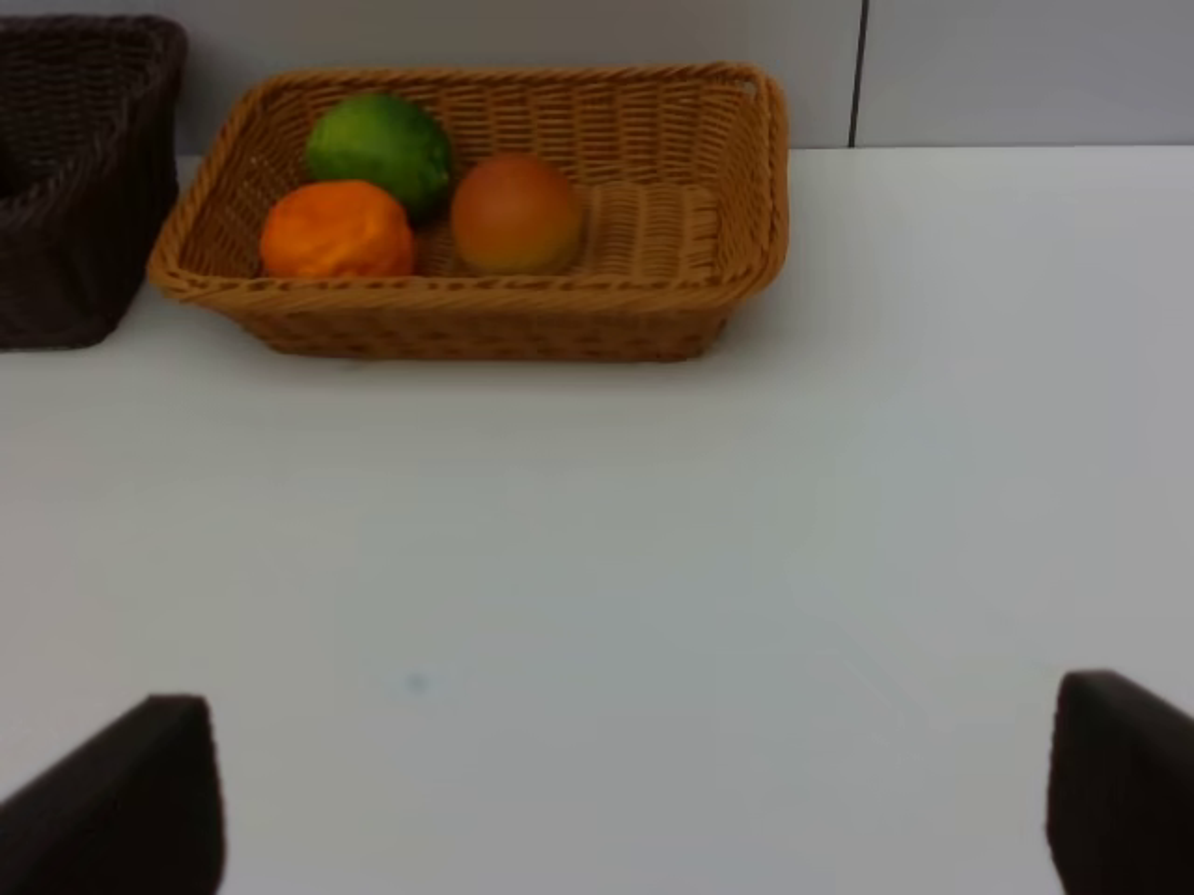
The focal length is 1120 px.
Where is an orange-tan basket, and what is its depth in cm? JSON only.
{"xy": [469, 327], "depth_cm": 52.9}
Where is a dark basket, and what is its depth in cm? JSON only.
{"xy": [75, 187], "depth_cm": 52.3}
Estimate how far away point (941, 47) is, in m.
0.610
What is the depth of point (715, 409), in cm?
52.8
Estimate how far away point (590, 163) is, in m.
0.637
